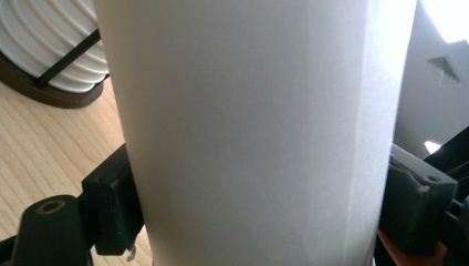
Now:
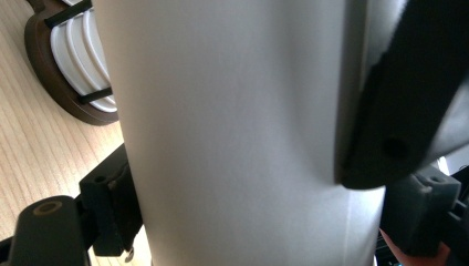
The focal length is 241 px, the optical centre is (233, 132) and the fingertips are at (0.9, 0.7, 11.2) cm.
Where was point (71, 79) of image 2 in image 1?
[18, 61]
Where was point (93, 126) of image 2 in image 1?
[65, 110]
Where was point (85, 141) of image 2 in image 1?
[58, 125]
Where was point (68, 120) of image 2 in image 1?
[29, 105]
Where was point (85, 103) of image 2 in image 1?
[45, 85]
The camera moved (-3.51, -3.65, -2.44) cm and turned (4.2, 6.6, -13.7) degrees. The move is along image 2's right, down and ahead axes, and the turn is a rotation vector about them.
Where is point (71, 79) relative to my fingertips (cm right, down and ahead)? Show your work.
Same point in image 1: (18, 61)
Lens distortion: small
Without the rotation = (18, 61) rotated by (-4.2, -6.6, 13.7) degrees = (-6, 17)
Disparity in x = -6 - 71 = -77 px
Pixels from centre = -6 - 233 = -239 px
Depth = (focal length × move right - pixels from centre × move ahead) / disparity = (241 × (-3.51) - (-239) × (-2.44)) / (-77) = (-845.91 - 583.16) / (-77) = -1429.07 / (-77) = 18.6 cm
Right of the camera ≈ -12.7 cm
Down from the camera ≈ -4.2 cm
Offset = (right, down, depth) - fingertips = (-12.7, -4.2, 18.6) - (0.9, 0.7, 11.2) = (-13.6, -4.9, 7.4) cm
Between the fingers? no
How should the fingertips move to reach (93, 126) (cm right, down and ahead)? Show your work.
Same point in image 1: (65, 110)
Lens distortion: small
Without the rotation = (65, 110) rotated by (-4.2, -6.6, 13.7) degrees = (31, 81)
Disparity in x = 31 - 93 = -62 px
Pixels from centre = 31 - 233 = -202 px
Depth = (focal length × move right - pixels from centre × move ahead) / disparity = (241 × (-3.51) - (-202) × (-2.44)) / (-62) = (-845.91 - 492.88) / (-62) = -1338.79 / (-62) = 21.6 cm
Right of the camera ≈ -12.7 cm
Down from the camera ≈ -0.5 cm
Offset = (right, down, depth) - fingertips = (-12.7, -0.5, 21.6) - (0.9, 0.7, 11.2) = (-13.6, -1.2, 10.4) cm
Between the fingers? no
